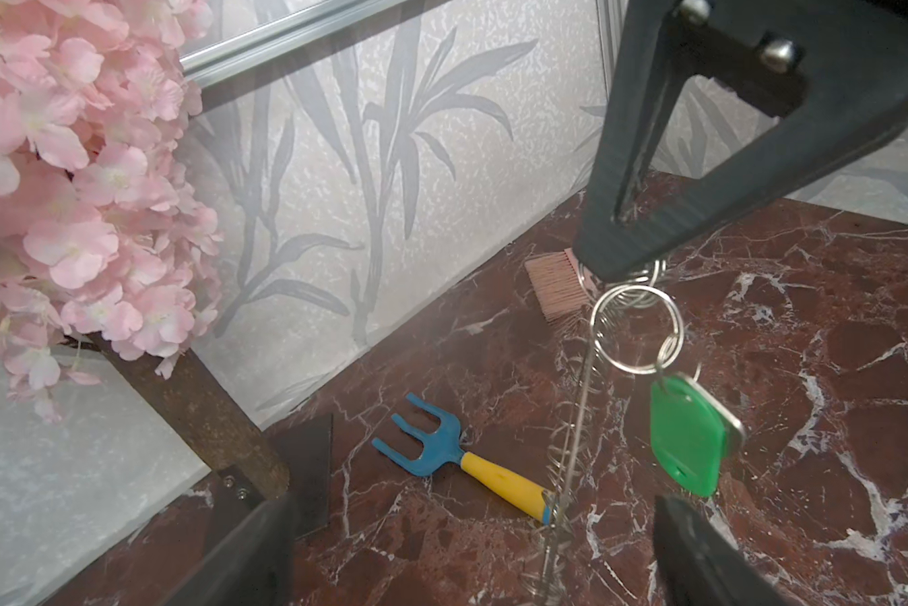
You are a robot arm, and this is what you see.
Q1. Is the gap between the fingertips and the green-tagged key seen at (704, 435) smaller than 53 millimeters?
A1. No

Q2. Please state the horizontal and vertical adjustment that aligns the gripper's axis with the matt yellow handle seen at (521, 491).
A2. 46 millimeters to the right, 270 millimeters down

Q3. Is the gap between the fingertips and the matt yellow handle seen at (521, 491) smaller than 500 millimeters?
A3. Yes

